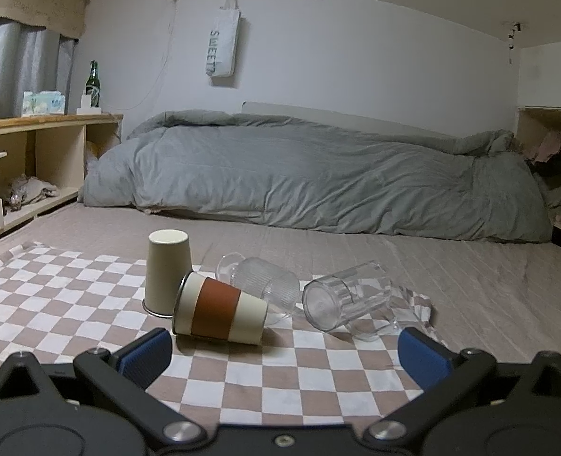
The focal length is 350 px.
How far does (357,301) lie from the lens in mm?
455

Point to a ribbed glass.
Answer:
[266,282]

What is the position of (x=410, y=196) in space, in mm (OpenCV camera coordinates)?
(478, -120, 1227)

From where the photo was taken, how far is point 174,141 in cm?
123.9

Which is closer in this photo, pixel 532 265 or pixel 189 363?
pixel 189 363

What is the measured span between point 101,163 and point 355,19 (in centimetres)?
122.9

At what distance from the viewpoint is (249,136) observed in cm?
132.4

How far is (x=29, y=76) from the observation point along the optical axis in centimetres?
107.6

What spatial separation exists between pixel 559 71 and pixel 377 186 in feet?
3.633

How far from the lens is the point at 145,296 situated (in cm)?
47.0

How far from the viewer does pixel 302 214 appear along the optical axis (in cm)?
117.5

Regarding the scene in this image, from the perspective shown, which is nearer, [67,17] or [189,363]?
[189,363]

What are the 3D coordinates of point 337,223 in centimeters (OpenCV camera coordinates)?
(19.3, -1.6, 118.2)

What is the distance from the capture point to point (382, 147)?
1.371 m

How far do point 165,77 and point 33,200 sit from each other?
2.634 feet

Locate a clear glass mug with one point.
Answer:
(346, 301)

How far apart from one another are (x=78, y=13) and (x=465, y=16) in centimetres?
181.7

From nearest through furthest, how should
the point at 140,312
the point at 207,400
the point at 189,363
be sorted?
the point at 207,400 < the point at 189,363 < the point at 140,312

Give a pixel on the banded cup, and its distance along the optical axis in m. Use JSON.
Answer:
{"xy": [222, 310], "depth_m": 0.390}

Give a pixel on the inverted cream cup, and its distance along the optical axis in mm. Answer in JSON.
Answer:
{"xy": [166, 275], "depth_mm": 447}

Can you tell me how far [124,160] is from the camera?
1137 mm
